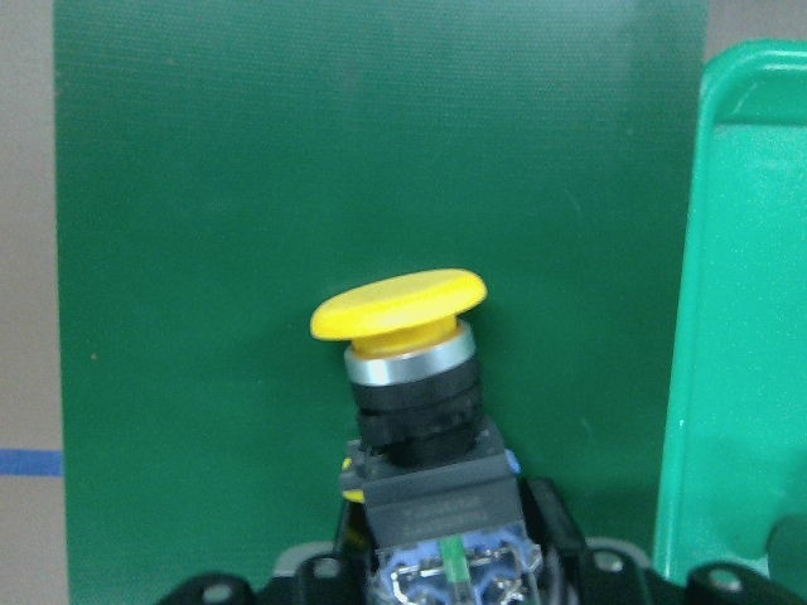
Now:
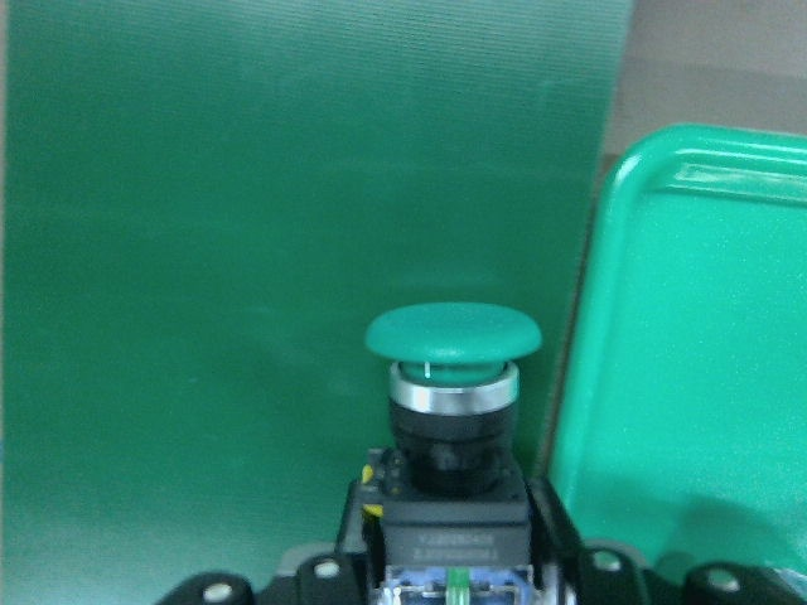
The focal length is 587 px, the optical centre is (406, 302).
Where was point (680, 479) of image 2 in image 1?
[785, 437]
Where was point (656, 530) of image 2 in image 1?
[764, 496]
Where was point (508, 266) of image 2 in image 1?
[620, 175]
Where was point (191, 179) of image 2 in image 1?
[264, 100]
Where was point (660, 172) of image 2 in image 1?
[742, 94]
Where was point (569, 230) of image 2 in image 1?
[684, 129]
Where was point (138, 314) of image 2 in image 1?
[211, 259]
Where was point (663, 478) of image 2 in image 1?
[767, 437]
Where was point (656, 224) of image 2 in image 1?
[736, 158]
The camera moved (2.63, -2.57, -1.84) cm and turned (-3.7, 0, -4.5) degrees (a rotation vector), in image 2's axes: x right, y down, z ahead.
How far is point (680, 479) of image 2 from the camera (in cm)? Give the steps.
In image 1: (785, 437)
Lens distortion: small
With the camera's turn undone = (785, 437) rotated by (3.7, 0, 4.5) degrees = (770, 426)
Shift in x = 770 - 680 = 90 px
Pixels from centre = 770 - 406 = 364 px
Depth = (focal length × move right - pixels from centre × move ahead) / shift = (587 × 2.63 - 364 × (-1.84)) / 90 = (1543.81 - (-669.76)) / 90 = 2213.57 / 90 = 24.6 cm
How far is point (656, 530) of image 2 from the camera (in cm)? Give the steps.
In image 1: (764, 496)
Lens distortion: small
With the camera's turn undone = (764, 496) rotated by (3.7, 0, 4.5) degrees = (742, 481)
Shift in x = 742 - 656 = 86 px
Pixels from centre = 742 - 406 = 336 px
Depth = (focal length × move right - pixels from centre × move ahead) / shift = (587 × 2.63 - 336 × (-1.84)) / 86 = (1543.81 - (-618.24)) / 86 = 2162.05 / 86 = 25.1 cm
